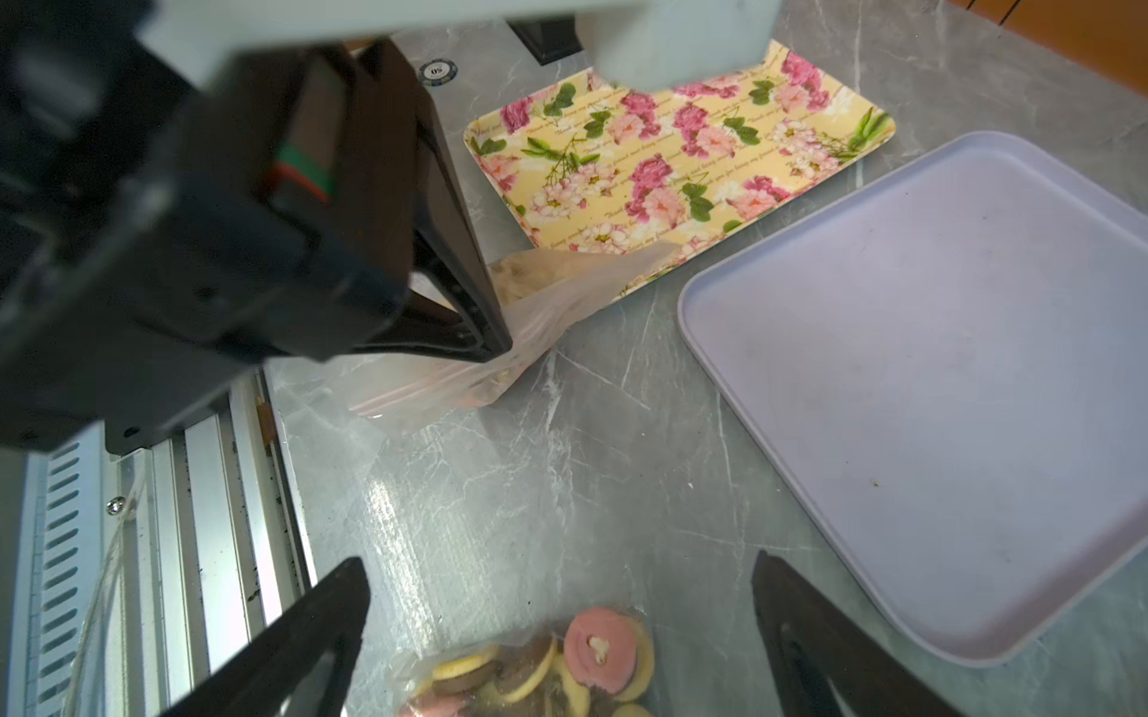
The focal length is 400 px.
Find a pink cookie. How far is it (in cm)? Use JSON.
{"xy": [600, 648], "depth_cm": 17.4}
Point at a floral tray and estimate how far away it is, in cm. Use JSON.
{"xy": [611, 168], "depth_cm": 32.8}
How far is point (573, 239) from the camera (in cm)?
30.1
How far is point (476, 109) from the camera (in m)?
0.382
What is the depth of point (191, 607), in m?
0.218
